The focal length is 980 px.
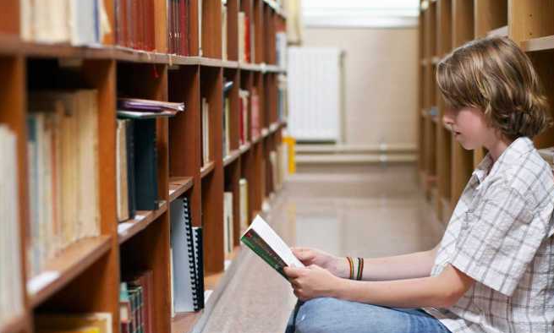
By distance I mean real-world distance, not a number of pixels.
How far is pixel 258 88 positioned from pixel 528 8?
2.76m

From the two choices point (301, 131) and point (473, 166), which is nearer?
point (473, 166)

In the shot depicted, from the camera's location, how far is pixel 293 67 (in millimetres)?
7672

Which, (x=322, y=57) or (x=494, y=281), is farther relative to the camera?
(x=322, y=57)

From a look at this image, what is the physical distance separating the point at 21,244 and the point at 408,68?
21.9 ft

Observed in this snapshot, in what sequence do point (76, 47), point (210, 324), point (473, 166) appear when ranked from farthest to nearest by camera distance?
1. point (473, 166)
2. point (210, 324)
3. point (76, 47)

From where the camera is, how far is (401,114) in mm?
7803

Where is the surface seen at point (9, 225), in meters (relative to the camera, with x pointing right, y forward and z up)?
(-0.34, 1.26, -0.07)

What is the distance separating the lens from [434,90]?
6.03 m

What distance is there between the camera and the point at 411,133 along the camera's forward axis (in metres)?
7.83

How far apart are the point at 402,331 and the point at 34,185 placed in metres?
1.00

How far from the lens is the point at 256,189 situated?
5.10m

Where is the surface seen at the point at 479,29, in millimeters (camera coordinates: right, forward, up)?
(715, 3428, 487)

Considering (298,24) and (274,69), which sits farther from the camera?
(298,24)

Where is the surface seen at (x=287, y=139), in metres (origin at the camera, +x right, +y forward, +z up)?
(0.07, 7.01, 0.20)

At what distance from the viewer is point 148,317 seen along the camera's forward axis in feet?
7.56

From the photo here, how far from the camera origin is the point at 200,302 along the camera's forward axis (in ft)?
9.66

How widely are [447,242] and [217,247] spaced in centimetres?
132

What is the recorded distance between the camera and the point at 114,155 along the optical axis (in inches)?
72.6

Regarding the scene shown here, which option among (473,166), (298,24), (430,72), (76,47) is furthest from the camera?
(298,24)

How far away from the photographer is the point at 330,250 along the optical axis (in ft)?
14.2

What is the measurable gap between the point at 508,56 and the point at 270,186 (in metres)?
3.87

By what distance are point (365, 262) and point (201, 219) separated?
93 cm
